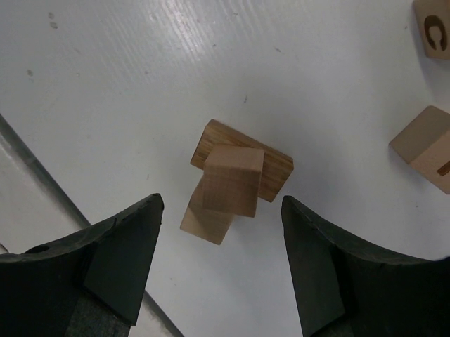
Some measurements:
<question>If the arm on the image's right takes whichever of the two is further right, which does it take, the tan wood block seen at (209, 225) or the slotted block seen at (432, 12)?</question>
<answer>the slotted block</answer>
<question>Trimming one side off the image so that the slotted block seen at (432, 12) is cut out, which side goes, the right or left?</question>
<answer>right</answer>
